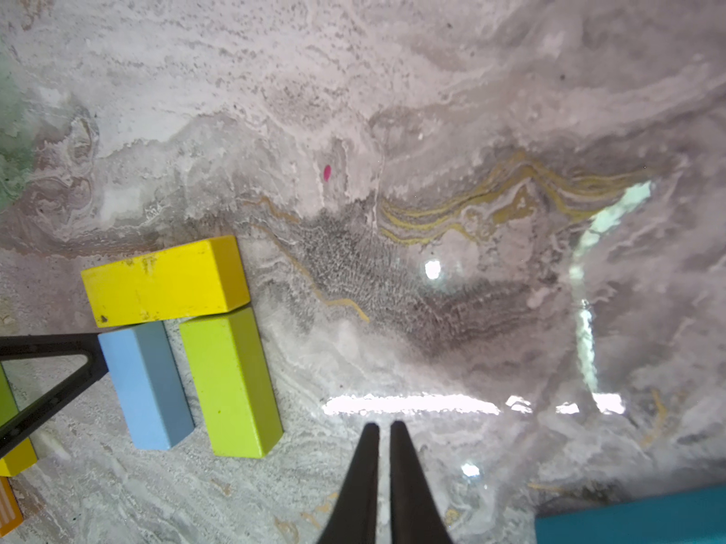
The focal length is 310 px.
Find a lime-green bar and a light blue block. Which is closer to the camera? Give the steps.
Lime-green bar: pixel (222, 338), depth ≈ 12.7 cm
Light blue block: pixel (137, 350), depth ≈ 14.7 cm
Compare the depths: 12.7 < 14.7
Closer to the camera: lime-green bar
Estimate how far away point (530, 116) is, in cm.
9.1
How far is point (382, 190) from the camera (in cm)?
10.9
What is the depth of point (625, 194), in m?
0.087
